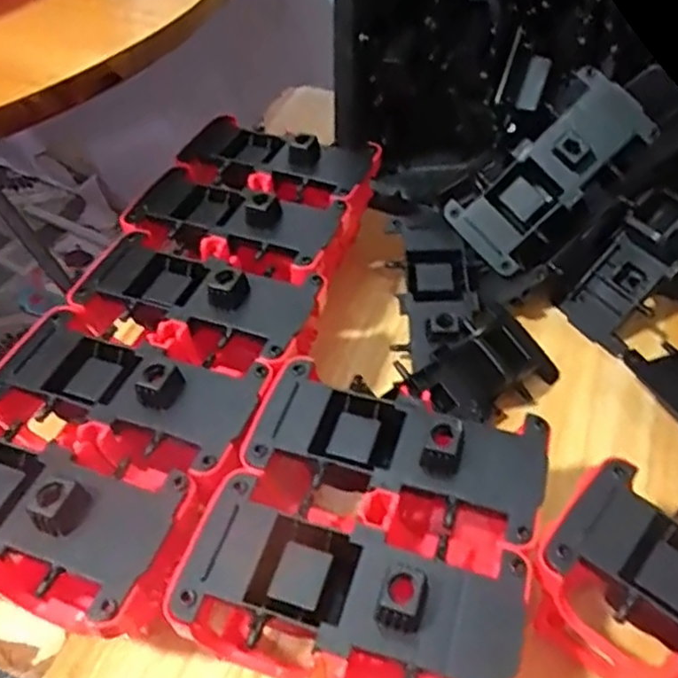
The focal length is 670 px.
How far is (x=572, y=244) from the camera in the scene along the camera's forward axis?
0.51 metres

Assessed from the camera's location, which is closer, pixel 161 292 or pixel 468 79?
pixel 161 292

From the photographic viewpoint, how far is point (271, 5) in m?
1.06

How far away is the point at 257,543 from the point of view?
0.31 m

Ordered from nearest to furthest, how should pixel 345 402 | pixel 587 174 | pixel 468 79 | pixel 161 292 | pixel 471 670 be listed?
1. pixel 471 670
2. pixel 345 402
3. pixel 161 292
4. pixel 587 174
5. pixel 468 79

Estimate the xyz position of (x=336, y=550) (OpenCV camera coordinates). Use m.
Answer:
(-0.001, 0.100, 0.314)

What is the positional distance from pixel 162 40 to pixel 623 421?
1.409 feet

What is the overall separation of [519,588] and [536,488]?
0.05m

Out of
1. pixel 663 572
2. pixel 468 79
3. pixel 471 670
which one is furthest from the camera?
pixel 468 79

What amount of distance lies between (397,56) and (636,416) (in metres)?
0.34

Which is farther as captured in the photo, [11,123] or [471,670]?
[11,123]

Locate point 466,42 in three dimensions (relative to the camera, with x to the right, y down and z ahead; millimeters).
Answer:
(111, -258, 580)

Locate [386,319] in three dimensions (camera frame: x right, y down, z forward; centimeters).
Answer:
(3.8, -1.5, 52.8)

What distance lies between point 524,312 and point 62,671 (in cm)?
39.7

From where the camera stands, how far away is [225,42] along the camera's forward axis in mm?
1145

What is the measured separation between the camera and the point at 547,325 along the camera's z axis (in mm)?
526

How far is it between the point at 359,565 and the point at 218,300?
18.6cm

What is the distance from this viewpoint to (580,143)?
479mm

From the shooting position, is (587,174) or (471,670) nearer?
(471,670)

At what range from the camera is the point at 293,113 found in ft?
2.55

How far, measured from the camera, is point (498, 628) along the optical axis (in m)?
0.29

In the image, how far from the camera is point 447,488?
33.3 cm

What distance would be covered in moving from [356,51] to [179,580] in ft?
1.40
